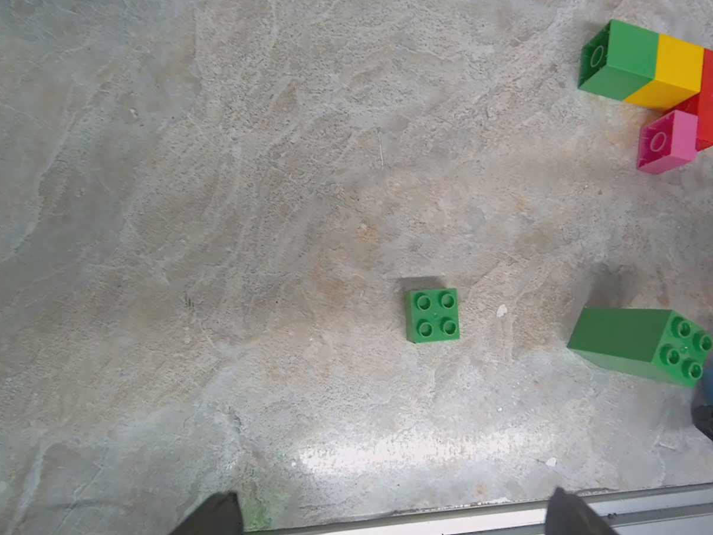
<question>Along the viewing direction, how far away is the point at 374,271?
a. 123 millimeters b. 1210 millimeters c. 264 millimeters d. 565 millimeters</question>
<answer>c. 264 millimeters</answer>
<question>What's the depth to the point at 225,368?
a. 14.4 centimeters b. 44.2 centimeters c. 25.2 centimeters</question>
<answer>c. 25.2 centimeters</answer>
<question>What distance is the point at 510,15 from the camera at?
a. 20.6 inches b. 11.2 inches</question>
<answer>b. 11.2 inches</answer>
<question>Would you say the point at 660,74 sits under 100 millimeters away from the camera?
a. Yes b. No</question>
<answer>b. No</answer>
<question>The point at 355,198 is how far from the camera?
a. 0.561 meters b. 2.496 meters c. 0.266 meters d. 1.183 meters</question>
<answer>c. 0.266 meters</answer>
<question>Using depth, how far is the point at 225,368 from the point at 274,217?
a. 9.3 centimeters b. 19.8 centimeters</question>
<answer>a. 9.3 centimeters</answer>
